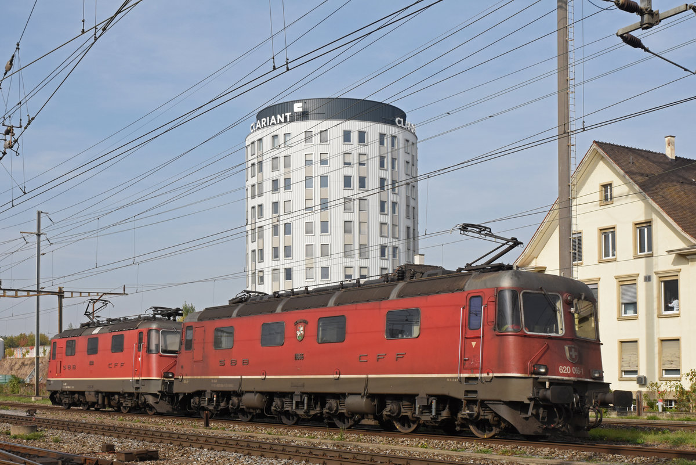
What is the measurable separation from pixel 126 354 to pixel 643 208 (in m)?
24.9

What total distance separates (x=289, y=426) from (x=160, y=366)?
27.8 feet

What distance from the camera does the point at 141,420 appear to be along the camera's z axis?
25.7 meters

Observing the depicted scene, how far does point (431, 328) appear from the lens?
17828 mm

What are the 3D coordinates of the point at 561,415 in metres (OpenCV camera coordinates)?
(4.64, 3.96, 16.23)

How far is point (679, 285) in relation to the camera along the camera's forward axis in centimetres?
3378

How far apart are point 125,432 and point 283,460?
310 inches

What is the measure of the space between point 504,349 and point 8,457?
10346mm

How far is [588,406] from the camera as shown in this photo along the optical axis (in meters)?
16.5

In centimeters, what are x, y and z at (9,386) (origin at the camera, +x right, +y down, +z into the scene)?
(-2648, 1207, 5853)

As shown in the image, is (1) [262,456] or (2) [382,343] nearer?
(1) [262,456]

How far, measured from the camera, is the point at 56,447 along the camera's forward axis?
699 inches

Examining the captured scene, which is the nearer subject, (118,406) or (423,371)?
(423,371)

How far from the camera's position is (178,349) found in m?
29.3

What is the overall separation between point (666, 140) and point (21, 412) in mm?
36219

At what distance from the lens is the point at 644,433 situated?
18188 millimetres

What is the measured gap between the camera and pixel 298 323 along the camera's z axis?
72.2 ft

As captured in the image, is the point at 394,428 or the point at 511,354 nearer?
the point at 511,354

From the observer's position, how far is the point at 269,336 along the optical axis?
23.2 m

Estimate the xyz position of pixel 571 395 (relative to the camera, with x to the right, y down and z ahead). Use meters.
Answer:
(4.73, 3.43, 15.81)

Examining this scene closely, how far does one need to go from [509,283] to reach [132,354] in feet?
60.7

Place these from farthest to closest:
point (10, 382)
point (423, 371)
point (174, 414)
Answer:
point (10, 382)
point (174, 414)
point (423, 371)

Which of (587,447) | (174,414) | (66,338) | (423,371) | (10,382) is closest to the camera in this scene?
(587,447)
